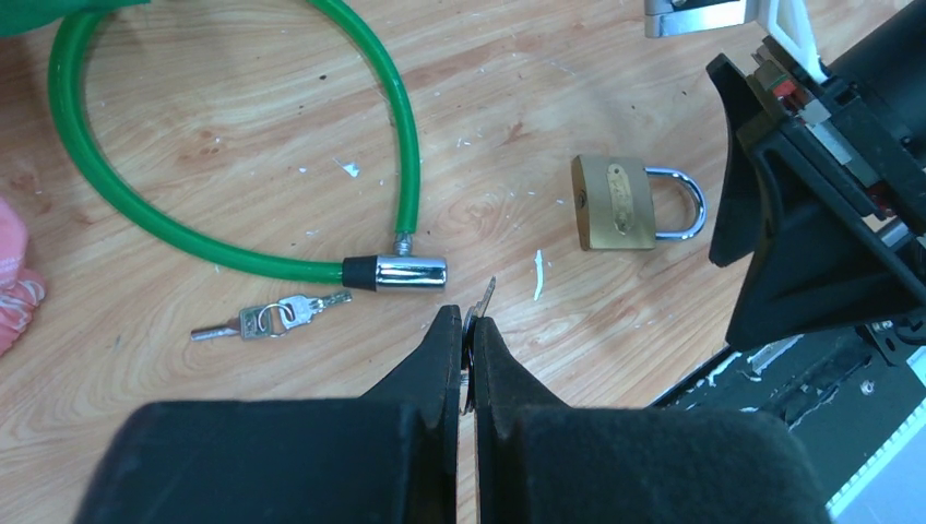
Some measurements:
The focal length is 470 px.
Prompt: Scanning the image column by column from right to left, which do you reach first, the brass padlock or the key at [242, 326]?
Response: the brass padlock

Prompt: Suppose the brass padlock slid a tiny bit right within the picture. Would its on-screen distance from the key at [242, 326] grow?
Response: yes

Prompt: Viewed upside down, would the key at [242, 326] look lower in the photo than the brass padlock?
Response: no

